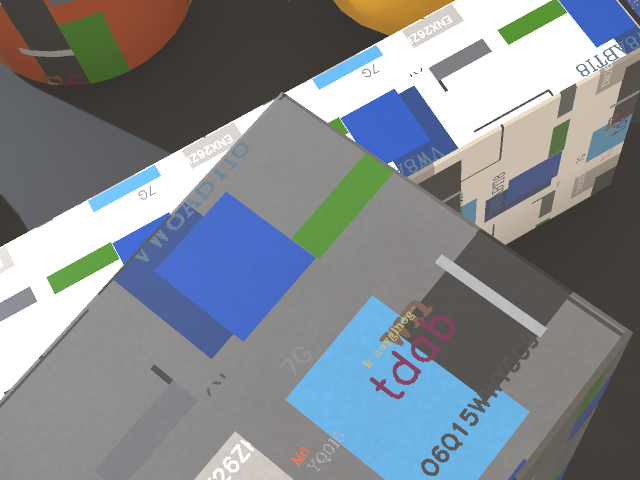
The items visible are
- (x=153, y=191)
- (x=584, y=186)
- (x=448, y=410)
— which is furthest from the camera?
(x=584, y=186)

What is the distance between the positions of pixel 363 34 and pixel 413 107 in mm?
118

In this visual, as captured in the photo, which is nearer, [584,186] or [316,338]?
[316,338]

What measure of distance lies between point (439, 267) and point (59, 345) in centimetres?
5.2

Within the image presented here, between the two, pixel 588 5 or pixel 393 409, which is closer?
pixel 393 409

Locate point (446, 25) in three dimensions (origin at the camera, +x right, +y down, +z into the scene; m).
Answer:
(0.033, -0.057, 0.298)

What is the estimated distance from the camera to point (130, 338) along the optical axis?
0.493ft

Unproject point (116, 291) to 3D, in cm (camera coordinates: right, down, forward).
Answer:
(-2.8, 0.7, 15.3)

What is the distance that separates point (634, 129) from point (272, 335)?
0.258 meters

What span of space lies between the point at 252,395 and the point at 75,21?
0.246 meters

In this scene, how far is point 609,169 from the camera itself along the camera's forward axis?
0.355 meters

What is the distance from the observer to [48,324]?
10.90 inches

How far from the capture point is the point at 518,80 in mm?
289

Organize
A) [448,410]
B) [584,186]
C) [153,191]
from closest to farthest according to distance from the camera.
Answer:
[448,410] < [153,191] < [584,186]

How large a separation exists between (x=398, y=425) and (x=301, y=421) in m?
0.012

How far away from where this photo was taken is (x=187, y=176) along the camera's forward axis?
0.289 metres

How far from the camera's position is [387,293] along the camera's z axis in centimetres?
14.9

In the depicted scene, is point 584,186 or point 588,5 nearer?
point 588,5

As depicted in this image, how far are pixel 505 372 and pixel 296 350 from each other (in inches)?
1.06

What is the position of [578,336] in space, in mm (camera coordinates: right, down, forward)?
(33, 12, 144)

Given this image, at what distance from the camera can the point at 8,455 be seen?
0.146m

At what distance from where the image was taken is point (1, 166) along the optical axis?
39.5 centimetres

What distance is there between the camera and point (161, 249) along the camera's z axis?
0.507ft
